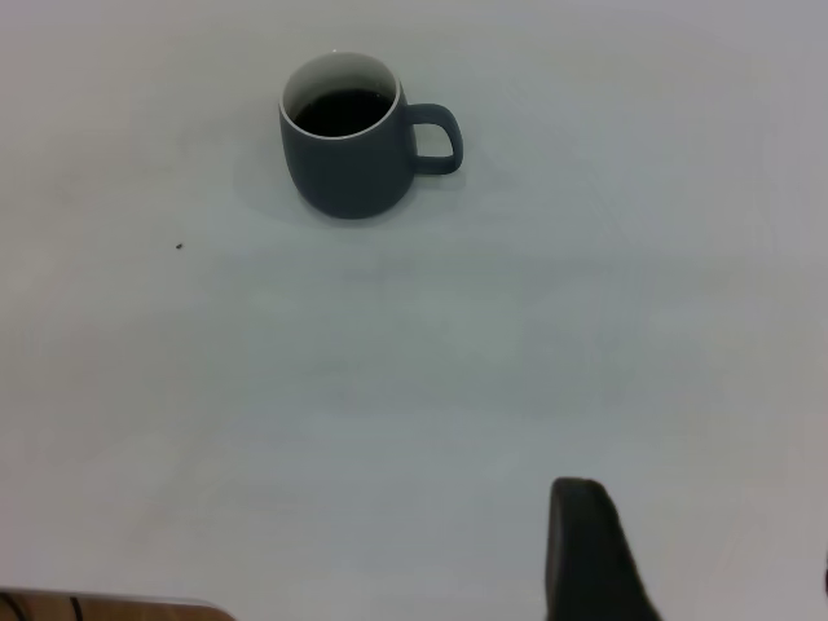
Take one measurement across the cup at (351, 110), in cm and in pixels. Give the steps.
Actual size ≈ 11.4 cm
Opposite edges: (320, 57), (402, 197)
Apparent size = √((402 − 320)² + (197 − 57)²) = 162 px
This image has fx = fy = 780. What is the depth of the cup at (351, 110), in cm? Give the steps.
Depth = focal length × actual size / apparent size = 780 × 11.4 / 162 = 54.9 cm
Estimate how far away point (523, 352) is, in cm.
51.7
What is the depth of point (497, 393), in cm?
50.4
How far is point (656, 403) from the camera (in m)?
0.496
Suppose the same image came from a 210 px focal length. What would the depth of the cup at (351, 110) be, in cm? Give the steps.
Depth = focal length × actual size / apparent size = 210 × 11.4 / 162 = 14.8 cm
